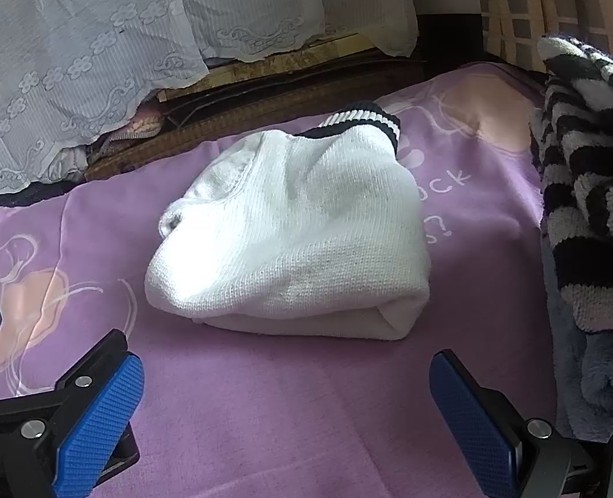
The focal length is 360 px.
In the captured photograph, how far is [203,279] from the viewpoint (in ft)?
0.74

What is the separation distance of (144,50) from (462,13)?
1.974 ft

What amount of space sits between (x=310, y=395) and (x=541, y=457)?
15.8cm

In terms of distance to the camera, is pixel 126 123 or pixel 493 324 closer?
pixel 493 324

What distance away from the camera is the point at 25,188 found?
57.3cm

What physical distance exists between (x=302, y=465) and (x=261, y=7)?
64.9 cm

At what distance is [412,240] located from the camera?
8.41 inches

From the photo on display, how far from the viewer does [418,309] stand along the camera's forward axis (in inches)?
8.07

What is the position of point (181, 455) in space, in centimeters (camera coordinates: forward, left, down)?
(17.7, 7.3, 12.4)

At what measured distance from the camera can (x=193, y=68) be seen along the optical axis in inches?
20.70

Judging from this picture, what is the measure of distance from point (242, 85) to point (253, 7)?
0.500 feet

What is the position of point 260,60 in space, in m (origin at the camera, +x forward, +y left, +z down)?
(0.562, 0.078, -0.335)

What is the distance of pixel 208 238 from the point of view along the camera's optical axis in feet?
0.80

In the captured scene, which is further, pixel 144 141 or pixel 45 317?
pixel 144 141

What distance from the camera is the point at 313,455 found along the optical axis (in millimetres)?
172

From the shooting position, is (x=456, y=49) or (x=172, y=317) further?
(x=456, y=49)

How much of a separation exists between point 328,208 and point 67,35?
59.6 centimetres

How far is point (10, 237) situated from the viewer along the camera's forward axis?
0.43 meters

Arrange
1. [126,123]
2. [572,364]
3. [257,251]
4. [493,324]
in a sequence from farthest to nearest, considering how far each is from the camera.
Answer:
[126,123], [257,251], [493,324], [572,364]

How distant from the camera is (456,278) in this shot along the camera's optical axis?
0.24 m

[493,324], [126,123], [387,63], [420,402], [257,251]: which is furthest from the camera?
[387,63]

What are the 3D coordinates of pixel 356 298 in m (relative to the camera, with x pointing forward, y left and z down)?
(0.197, -0.028, 0.028)

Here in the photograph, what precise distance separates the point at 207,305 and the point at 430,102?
37.1 cm
